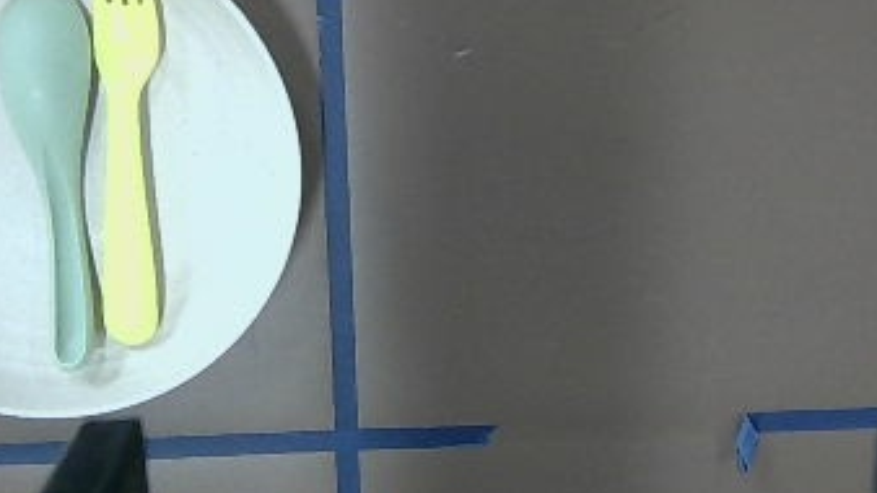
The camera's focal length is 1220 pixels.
the handle located at 131,284 L/R - left
the handle located at 131,284 distance to camera - 47.5 cm
